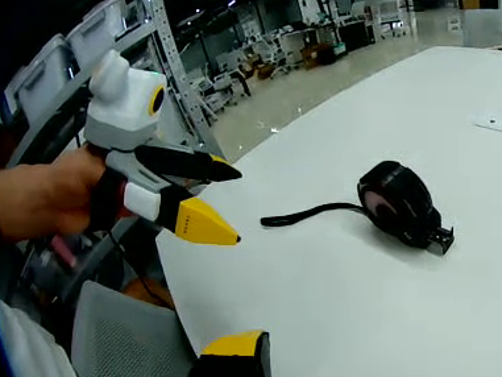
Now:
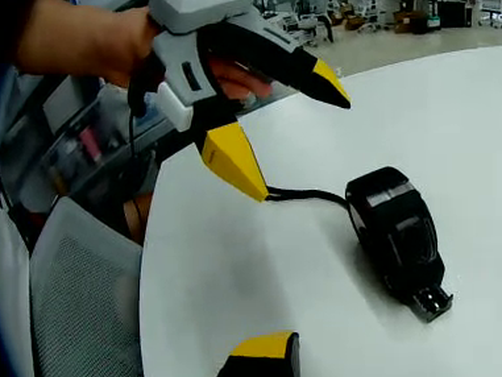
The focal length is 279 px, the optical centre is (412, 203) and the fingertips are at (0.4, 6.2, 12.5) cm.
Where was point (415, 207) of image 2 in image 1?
[413, 177]
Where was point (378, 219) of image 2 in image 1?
[395, 191]
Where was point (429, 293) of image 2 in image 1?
[436, 235]
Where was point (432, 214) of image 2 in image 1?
[422, 180]
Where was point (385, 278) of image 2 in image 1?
[405, 234]
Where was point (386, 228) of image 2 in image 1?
[401, 196]
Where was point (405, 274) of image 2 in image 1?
[419, 224]
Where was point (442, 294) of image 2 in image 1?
[444, 231]
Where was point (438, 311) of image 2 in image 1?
[448, 242]
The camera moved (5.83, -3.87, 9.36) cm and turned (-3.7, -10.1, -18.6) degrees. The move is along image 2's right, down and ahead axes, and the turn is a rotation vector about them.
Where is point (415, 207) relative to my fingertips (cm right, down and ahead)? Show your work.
Same point in image 1: (413, 177)
Lens distortion: small
Without the rotation = (413, 177) rotated by (3.7, 10.1, 18.6) degrees = (474, 168)
Parallax in x = 474 - 415 = 59 px
Pixels from centre = 474 - 412 = 62 px
Depth = (focal length * move right - pixels from centre * move ahead) / parallax = (279 * 5.83 - 62 * 9.36) / 59 = (1626.57 - 580.32) / 59 = 1046.25 / 59 = 17.7 cm
Right of the camera = (x - centre x) * depth / focal length = (415 - 412) * 17.7 / 279 = 0.2 cm
Down from the camera = (y - centre y) * depth / focal length = (207 - 203) * 17.7 / 279 = 0.3 cm
From the fingertips = (right, down, depth) - fingertips = (0.2, 0.3, 17.7) - (0.4, 6.2, 12.5) = (-0.2, -5.9, 5.2) cm
Is that point where the fingertips would close? no
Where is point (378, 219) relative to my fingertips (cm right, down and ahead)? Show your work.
Same point in image 1: (395, 191)
Lens distortion: small
Without the rotation = (395, 191) rotated by (3.7, 10.1, 18.6) degrees = (451, 176)
Parallax in x = 451 - 378 = 73 px
Pixels from centre = 451 - 412 = 39 px
Depth = (focal length * move right - pixels from centre * move ahead) / parallax = (279 * 5.83 - 39 * 9.36) / 73 = (1626.57 - 365.04) / 73 = 1261.53 / 73 = 17.3 cm
Right of the camera = (x - centre x) * depth / focal length = (378 - 412) * 17.3 / 279 = -2.1 cm
Down from the camera = (y - centre y) * depth / focal length = (219 - 203) * 17.3 / 279 = 1.0 cm
From the fingertips = (right, down, depth) - fingertips = (-2.1, 1.0, 17.3) - (0.4, 6.2, 12.5) = (-2.5, -5.2, 4.8) cm
Is that point where the fingertips would close? no
